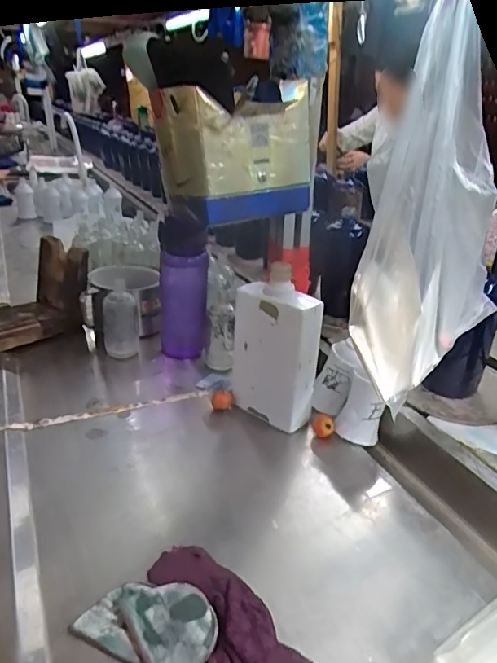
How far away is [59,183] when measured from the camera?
1.593 metres

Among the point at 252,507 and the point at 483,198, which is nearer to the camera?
the point at 483,198

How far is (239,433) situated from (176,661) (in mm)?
311

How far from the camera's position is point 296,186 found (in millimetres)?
572

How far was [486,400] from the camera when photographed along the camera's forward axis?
68.0 centimetres

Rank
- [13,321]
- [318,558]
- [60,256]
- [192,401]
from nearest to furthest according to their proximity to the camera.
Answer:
1. [318,558]
2. [192,401]
3. [13,321]
4. [60,256]

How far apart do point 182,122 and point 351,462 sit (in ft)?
1.425

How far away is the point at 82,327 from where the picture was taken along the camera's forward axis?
90.2 centimetres

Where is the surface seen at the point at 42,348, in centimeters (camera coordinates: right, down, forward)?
(-33.2, 2.7, 81.2)

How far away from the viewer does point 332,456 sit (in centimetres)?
62.3

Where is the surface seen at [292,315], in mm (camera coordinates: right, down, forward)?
(51, -19, 588)

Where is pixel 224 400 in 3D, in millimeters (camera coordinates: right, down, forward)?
(-32, 93, 679)

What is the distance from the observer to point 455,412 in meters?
0.659

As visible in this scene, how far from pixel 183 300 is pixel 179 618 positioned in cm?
49.9

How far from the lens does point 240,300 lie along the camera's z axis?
0.637m

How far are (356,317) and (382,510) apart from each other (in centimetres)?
22.6

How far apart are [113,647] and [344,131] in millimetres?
2294

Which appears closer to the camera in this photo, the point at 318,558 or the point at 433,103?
the point at 433,103

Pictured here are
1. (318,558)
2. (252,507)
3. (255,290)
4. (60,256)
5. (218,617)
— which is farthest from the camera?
(60,256)

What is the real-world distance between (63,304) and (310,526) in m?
0.615

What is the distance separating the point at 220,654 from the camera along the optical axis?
1.225ft

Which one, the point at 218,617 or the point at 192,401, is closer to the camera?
the point at 218,617

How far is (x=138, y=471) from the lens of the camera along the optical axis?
1.854ft
